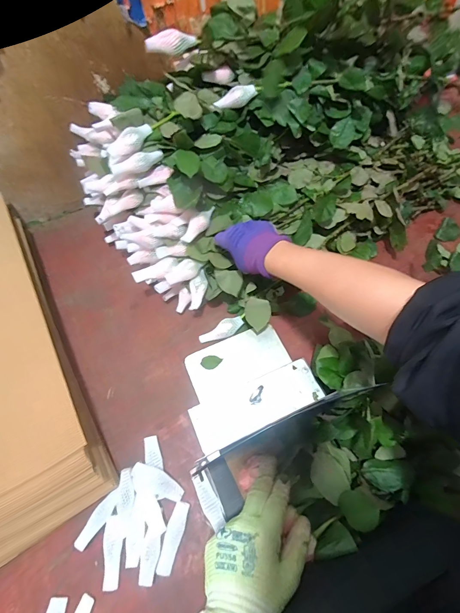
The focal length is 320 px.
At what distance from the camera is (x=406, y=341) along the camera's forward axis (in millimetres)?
279

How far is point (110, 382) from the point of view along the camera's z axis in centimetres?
58.1

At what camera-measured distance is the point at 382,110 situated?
68.7cm

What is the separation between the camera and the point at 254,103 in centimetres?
57.2

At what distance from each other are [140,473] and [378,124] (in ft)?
2.690

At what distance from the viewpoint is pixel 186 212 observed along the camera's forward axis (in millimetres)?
577

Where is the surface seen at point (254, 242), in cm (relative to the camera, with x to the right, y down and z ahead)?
(3.7, -9.8, 49.6)

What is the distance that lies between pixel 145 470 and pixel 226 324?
26.9 cm

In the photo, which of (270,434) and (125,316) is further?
(125,316)

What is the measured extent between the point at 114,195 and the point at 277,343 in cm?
41.0

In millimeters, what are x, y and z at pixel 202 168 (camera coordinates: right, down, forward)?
(-47, -239, 560)

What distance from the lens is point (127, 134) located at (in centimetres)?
52.7

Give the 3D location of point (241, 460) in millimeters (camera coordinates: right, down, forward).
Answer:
(15, 204, 430)

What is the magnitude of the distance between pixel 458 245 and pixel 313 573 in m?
0.697

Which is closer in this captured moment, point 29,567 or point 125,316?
point 29,567

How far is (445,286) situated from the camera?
26.7cm

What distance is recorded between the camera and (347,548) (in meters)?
0.341

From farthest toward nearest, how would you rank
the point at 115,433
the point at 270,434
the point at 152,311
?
the point at 152,311 > the point at 115,433 > the point at 270,434

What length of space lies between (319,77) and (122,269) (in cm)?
53.8

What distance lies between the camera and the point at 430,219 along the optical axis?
2.401ft

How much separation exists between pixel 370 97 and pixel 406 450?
0.640 metres

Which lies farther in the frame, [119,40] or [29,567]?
[119,40]

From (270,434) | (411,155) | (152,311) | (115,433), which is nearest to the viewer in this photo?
(270,434)
